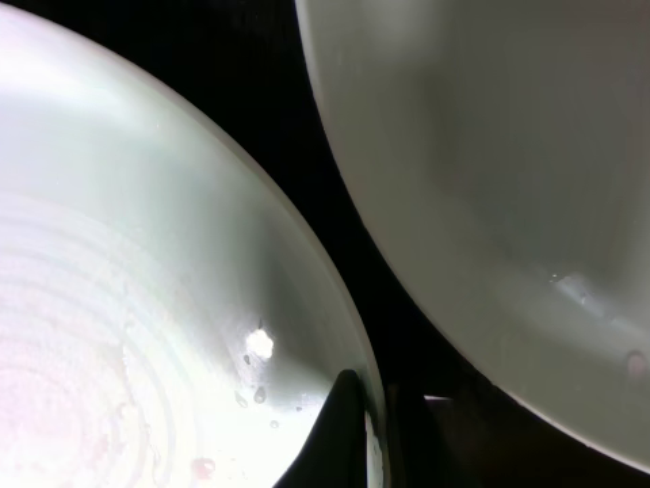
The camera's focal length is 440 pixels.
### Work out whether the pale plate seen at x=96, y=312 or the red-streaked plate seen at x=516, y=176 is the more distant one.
That's the pale plate.

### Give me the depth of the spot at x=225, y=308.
Somewhere near 9.8cm.

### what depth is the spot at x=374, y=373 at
About 8.7cm from the camera.

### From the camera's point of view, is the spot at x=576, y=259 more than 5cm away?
yes

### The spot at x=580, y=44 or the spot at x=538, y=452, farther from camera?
The spot at x=538, y=452 is the more distant one.

